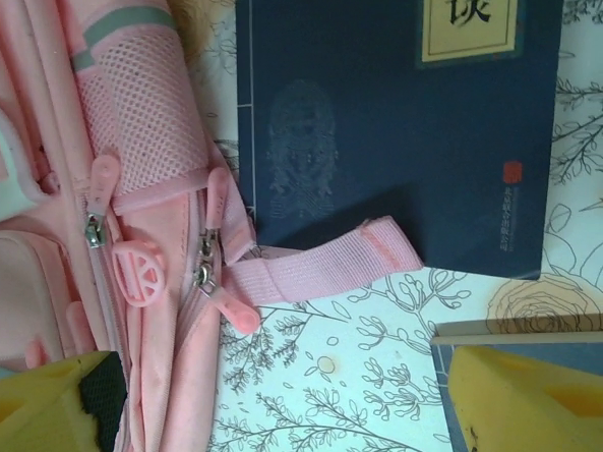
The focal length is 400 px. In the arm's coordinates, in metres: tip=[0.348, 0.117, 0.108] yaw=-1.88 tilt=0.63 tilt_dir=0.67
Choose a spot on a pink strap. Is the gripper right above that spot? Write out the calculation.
Pink strap: pixel (318, 267)
Going straight down, the gripper lands at: (385, 282)
Error right in the picture: about -0.026 m
Error up in the picture: about 0.005 m
Picture right, in the arm's axes = (cos(yaw), sin(yaw)) = (cos(-1.88), sin(-1.88)) = (-0.304, -0.953)
Picture up, in the arm's axes = (-sin(yaw), cos(yaw)) = (0.953, -0.304)
Move = error right * picture right + error up * picture up = -0.026 * (-0.304, -0.953) + 0.005 * (0.953, -0.304) = (0.013, 0.023) m
Target = tip + move = (0.348, 0.117) + (0.013, 0.023) = (0.361, 0.140) m
Length of the move = sqrt(0.013^2 + 0.023^2) = 0.026 m
Lined up (within 0.02 m)? 0.026 >= 0.02, so no
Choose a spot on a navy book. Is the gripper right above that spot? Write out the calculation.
Navy book: pixel (389, 124)
Going straight down, the gripper lands at: (385, 282)
Error right in the picture: about 0.002 m
Error up in the picture: about 0.064 m
Picture right, in the arm's axes = (cos(yaw), sin(yaw)) = (cos(-1.88), sin(-1.88)) = (-0.304, -0.953)
Picture up, in the arm's axes = (-sin(yaw), cos(yaw)) = (0.953, -0.304)
Move = error right * picture right + error up * picture up = 0.002 * (-0.304, -0.953) + 0.064 * (0.953, -0.304) = (0.060, -0.021) m
Target = tip + move = (0.348, 0.117) + (0.060, -0.021) = (0.408, 0.096) m
Length of the move = sqrt(0.060^2 + (-0.021)^2) = 0.064 m
Lined up (within 0.02 m)? 0.064 >= 0.02, so no
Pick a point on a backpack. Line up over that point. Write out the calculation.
Backpack: pixel (146, 124)
Going straight down, the gripper lands at: (385, 282)
Error right in the picture: about -0.106 m
Error up in the picture: about 0.069 m
Picture right, in the arm's axes = (cos(yaw), sin(yaw)) = (cos(-1.88), sin(-1.88)) = (-0.304, -0.953)
Picture up, in the arm's axes = (-sin(yaw), cos(yaw)) = (0.953, -0.304)
Move = error right * picture right + error up * picture up = -0.106 * (-0.304, -0.953) + 0.069 * (0.953, -0.304) = (0.098, 0.080) m
Target = tip + move = (0.348, 0.117) + (0.098, 0.080) = (0.446, 0.197) m
Length of the move = sqrt(0.098^2 + 0.080^2) = 0.127 m
Already lined up (within 0.02 m)? 0.127 >= 0.02, so no
